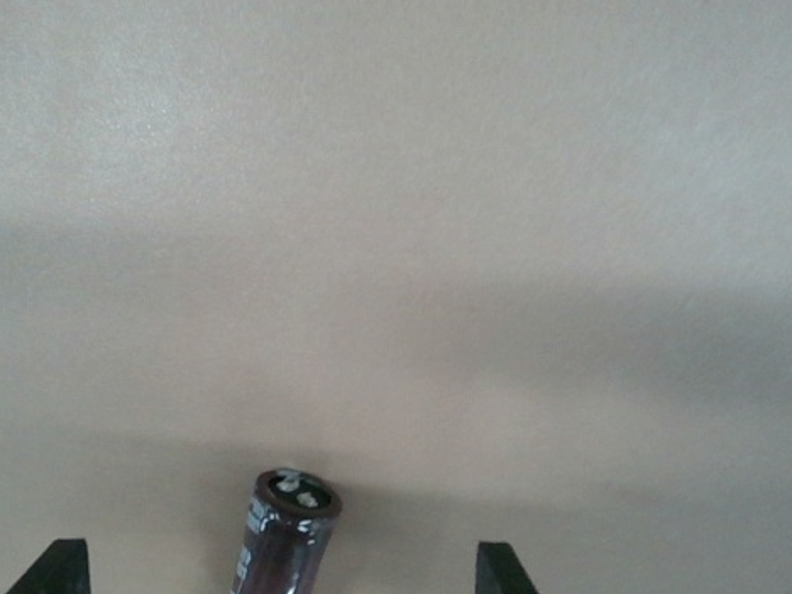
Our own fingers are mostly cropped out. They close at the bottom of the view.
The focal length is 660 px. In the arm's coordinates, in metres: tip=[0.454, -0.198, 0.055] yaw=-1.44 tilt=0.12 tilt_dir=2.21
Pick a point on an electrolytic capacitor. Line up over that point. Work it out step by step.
Electrolytic capacitor: at (273, 574)
Going straight down, the gripper lands at: (302, 513)
Offset right in the picture ≈ -0.010 m
Offset up in the picture ≈ -0.019 m
Picture right, in the arm's axes = (cos(yaw), sin(yaw)) = (cos(-1.44), sin(-1.44)) = (0.130, -0.991)
Picture up, in the arm's axes = (-sin(yaw), cos(yaw)) = (0.991, 0.130)
Move = offset right × picture right + offset up × picture up = -0.010 × (0.130, -0.991) + (-0.019) × (0.991, 0.130) = (-0.020, 0.007) m
Target = tip + move = (0.454, -0.198) + (-0.020, 0.007) = (0.434, -0.191) m
Length of the move = √((-0.020)² + 0.007²) = 0.021 m
Lined up to begin with (within 0.02 m)? 0.021 ≥ 0.02, so no
